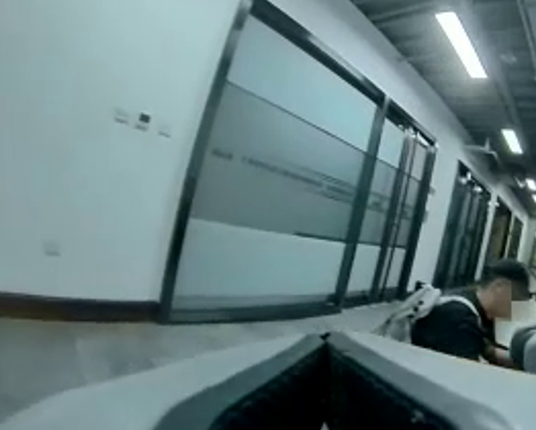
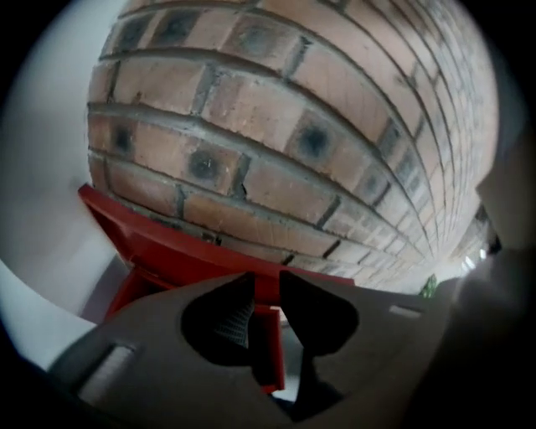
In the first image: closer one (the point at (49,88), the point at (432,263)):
The point at (49,88).
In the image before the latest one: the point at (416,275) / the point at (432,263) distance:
47 centimeters.
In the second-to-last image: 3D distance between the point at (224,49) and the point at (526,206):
491 centimeters.
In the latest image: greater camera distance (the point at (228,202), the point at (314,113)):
The point at (228,202).
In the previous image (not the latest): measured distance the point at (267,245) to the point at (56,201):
161 centimeters.
